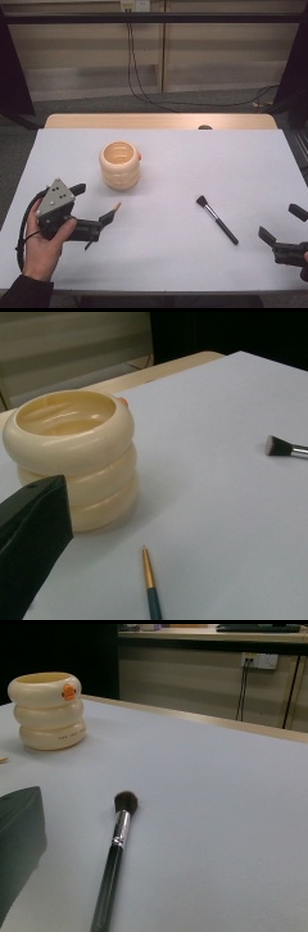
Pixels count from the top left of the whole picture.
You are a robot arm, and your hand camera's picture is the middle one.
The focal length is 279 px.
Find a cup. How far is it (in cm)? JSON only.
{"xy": [71, 457], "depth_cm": 19.8}
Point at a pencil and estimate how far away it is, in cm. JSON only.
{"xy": [149, 584], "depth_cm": 20.8}
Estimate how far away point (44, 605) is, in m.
0.199
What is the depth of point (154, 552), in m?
0.235
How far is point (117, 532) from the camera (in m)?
0.250
